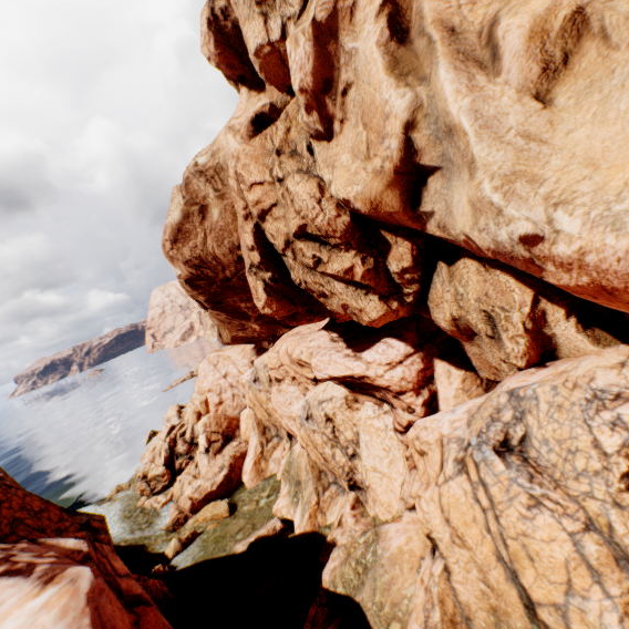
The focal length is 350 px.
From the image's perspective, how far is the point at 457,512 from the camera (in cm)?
917

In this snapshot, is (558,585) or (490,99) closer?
(490,99)

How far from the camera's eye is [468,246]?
7866 millimetres

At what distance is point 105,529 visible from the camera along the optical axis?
13.4m

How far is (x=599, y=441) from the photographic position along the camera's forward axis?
22.4 ft

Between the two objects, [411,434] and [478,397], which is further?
[478,397]

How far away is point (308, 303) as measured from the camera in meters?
16.2

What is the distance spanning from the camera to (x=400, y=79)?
7.54 metres

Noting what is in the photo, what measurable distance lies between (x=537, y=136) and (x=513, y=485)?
672 cm

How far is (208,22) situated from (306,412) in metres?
22.4

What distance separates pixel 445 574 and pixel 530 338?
6419 mm

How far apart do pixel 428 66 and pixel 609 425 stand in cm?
767

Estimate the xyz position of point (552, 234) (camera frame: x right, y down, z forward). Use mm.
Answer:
(3310, -1131, 5075)

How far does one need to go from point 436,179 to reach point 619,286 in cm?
428

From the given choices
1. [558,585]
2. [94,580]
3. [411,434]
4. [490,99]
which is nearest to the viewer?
[490,99]

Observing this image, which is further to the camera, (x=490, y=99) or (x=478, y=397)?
(x=478, y=397)

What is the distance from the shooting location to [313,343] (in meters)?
20.4

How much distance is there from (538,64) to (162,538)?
1371 inches

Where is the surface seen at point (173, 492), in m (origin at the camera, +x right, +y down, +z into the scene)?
(-13.72, 17.13, 34.23)

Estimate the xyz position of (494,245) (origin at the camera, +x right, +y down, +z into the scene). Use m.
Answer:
(3.03, -1.18, 6.09)

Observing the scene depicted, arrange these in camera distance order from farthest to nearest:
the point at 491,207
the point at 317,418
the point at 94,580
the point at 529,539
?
the point at 317,418 > the point at 94,580 > the point at 529,539 > the point at 491,207

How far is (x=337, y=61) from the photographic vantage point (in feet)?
28.0

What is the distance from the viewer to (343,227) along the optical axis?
10492mm
